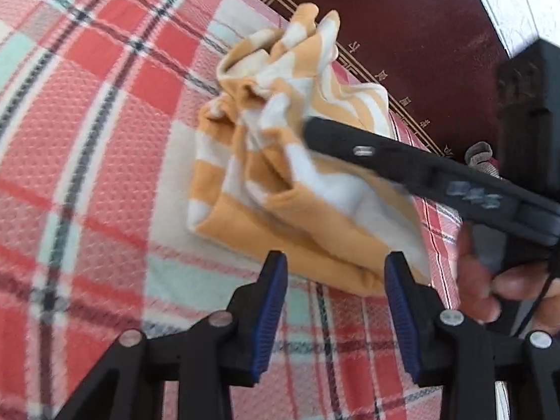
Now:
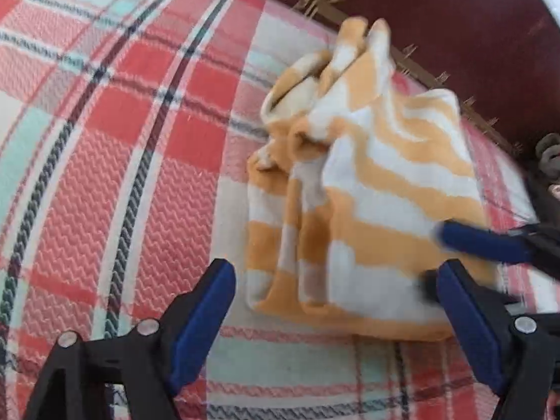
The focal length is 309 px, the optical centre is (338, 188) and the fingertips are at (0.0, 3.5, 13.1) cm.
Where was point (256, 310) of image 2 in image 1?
[194, 235]
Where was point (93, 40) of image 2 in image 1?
out of view
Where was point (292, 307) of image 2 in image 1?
[224, 237]
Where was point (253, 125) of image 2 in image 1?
[207, 83]
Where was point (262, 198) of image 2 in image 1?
[208, 143]
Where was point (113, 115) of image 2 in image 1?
[89, 52]
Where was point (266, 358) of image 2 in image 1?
[199, 283]
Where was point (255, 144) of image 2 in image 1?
[207, 98]
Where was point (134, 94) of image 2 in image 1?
[109, 38]
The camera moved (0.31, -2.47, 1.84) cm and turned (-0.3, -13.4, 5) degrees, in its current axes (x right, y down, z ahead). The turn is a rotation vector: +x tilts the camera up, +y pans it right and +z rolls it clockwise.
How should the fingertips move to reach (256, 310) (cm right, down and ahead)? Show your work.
Match in image 1: (194, 235)
Lens distortion: large, but it mostly cancels out here
With the camera's turn undone = (194, 235) rotated by (0.3, 13.4, -5) degrees = (279, 238)
Parallax in y = 238 − 310 = -72 px
Pixels from centre = 238 − 188 = 50 px
Depth = (focal length × move down − pixels from centre × move ahead) / parallax = (309 × (-2.47) − 50 × 1.84) / (-72) = (-763.23 − 92) / (-72) = -855.23 / (-72) = 11.9 cm
Right of the camera ≈ -3.4 cm
Down from the camera ≈ 5.1 cm
From the fingertips = (right, down, depth) − fingertips = (-3.4, 5.1, 11.9) − (0.0, 3.5, 13.1) = (-3.4, 1.6, -1.2) cm
If I closed now, would that point be between the fingertips? maybe
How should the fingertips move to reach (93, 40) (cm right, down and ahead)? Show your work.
Match in image 1: out of view, so can't triangulate
Depth by eye ≈ 12.0 cm
Right of the camera ≈ -14.2 cm
Down from the camera ≈ -8.5 cm
From the fingertips = (right, down, depth) − fingertips = (-14.2, -8.5, 12.0) − (0.0, 3.5, 13.1) = (-14.2, -12.0, -1.1) cm
If I closed now, would that point be between the fingertips? no
